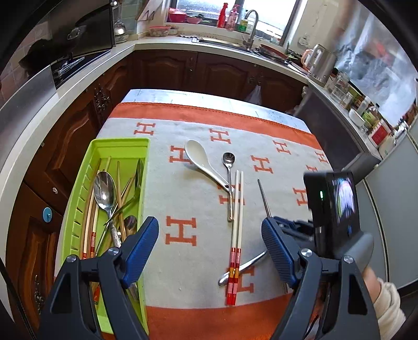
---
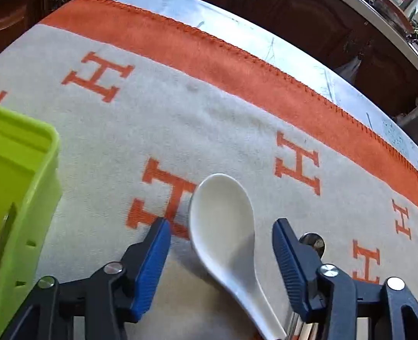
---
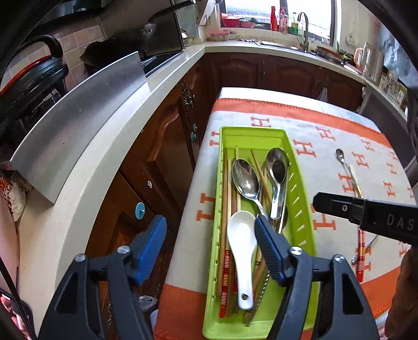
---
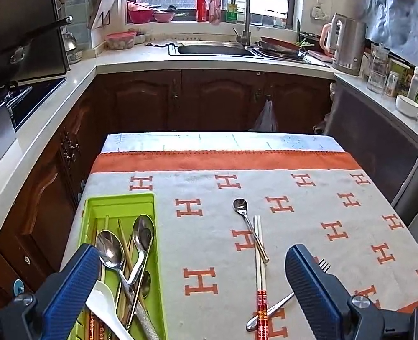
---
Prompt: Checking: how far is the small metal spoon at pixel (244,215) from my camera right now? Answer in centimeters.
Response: 45.7

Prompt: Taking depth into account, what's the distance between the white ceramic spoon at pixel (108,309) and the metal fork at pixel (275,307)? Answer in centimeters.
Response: 22.7

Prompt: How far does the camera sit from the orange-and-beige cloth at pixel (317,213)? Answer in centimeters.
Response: 47.4

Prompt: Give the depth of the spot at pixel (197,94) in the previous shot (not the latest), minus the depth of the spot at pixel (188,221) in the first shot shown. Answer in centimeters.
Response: 44.3

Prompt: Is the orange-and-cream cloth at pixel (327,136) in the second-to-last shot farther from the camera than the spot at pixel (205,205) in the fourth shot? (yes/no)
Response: No.

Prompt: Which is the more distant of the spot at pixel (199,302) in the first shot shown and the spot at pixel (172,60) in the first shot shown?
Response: spot at pixel (172,60) in the first shot shown

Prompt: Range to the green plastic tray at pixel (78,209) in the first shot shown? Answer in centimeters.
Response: 18.6

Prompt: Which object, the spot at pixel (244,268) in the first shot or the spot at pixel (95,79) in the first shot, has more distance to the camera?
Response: spot at pixel (95,79) in the first shot

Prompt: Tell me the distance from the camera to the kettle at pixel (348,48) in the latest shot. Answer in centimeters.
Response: 106.2

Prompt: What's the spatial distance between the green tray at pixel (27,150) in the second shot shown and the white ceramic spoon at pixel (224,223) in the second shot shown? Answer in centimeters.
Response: 10.8

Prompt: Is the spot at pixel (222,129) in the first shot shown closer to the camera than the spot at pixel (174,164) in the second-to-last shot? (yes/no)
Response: Yes.

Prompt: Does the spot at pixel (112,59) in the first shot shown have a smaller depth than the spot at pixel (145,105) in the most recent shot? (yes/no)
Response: Yes.

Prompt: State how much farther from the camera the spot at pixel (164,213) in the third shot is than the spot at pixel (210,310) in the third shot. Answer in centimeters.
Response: 32.6

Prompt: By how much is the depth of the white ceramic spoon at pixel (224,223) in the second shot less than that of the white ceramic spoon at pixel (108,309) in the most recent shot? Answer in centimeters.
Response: 16.0

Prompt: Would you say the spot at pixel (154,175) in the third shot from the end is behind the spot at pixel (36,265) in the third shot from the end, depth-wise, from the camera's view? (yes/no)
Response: Yes.

